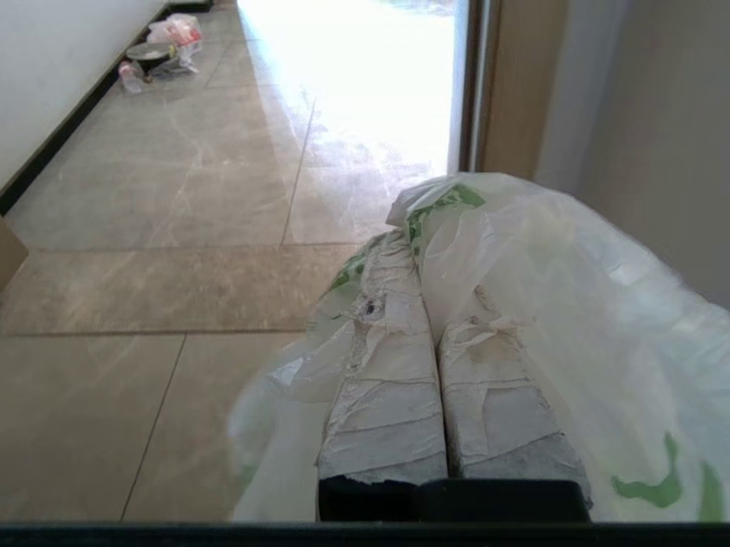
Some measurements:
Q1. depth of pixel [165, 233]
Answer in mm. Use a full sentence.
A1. The range from the camera to pixel [165, 233] is 1219 millimetres.

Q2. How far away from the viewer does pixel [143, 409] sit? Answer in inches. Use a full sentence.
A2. Pixel [143, 409] lies at roughly 34.8 inches from the camera.

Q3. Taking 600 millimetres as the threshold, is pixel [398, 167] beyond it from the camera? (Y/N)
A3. Y

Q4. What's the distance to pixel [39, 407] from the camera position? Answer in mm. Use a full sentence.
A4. Pixel [39, 407] is at a depth of 904 millimetres.

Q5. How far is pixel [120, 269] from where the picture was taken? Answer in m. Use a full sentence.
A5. Pixel [120, 269] lies at roughly 1.143 metres from the camera.

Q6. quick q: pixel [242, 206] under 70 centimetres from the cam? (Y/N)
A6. N

